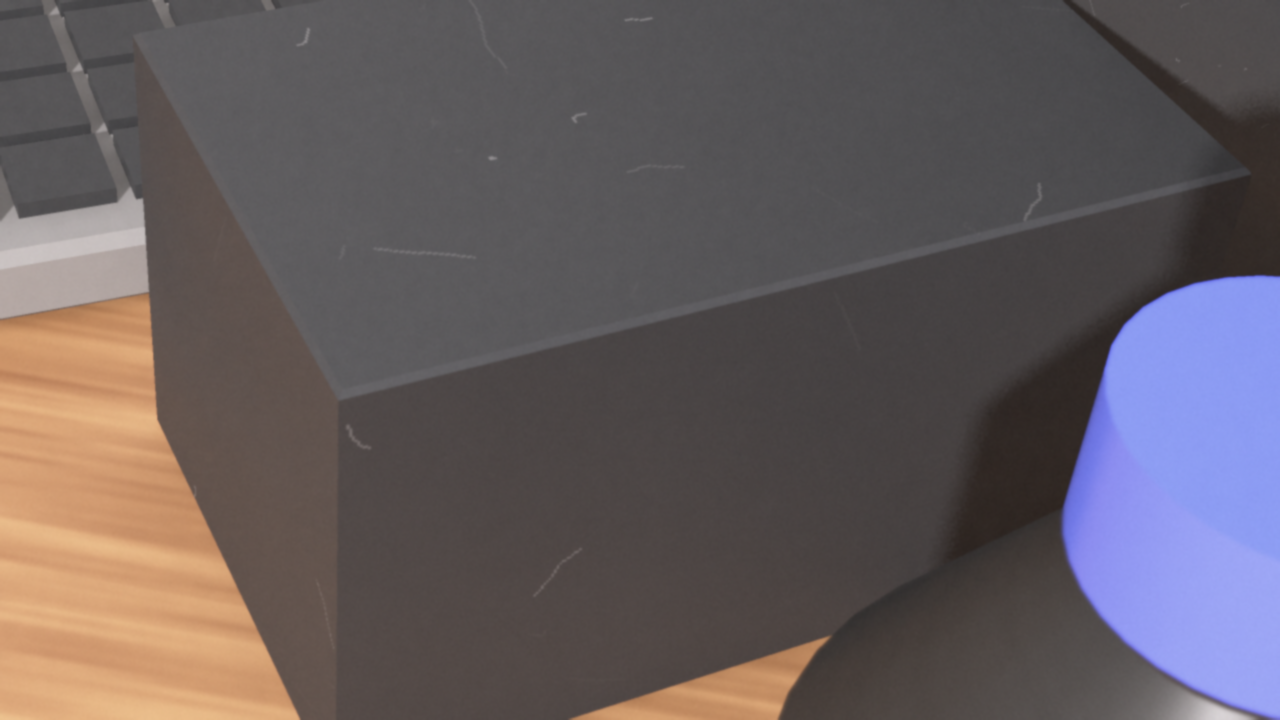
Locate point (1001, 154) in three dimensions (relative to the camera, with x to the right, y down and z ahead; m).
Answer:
(0.048, -0.028, 0.302)

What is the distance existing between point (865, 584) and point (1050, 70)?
78mm

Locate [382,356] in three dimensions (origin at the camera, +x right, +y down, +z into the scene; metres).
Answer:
(-0.030, 0.000, 0.259)

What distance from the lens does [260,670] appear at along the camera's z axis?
1.036 feet

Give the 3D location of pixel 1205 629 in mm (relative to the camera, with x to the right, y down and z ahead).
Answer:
(36, 17, 144)

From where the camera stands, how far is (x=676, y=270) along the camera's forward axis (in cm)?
27.6

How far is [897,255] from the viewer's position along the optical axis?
28.3cm

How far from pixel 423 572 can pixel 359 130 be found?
0.191 feet

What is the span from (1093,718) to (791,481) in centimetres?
14.9

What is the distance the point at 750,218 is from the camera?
0.29 metres

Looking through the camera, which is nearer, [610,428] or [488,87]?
[610,428]

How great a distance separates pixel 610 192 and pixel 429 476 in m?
0.04

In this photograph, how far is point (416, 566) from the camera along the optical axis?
278 millimetres

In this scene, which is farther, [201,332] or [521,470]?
[201,332]

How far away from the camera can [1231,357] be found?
15.2 centimetres

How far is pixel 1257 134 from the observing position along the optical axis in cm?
36.6

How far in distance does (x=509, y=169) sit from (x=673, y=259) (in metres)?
0.03

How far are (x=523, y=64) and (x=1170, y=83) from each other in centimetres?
11.2

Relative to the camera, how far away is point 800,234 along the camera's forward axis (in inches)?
11.18

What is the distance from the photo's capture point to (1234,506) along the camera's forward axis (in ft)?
0.46
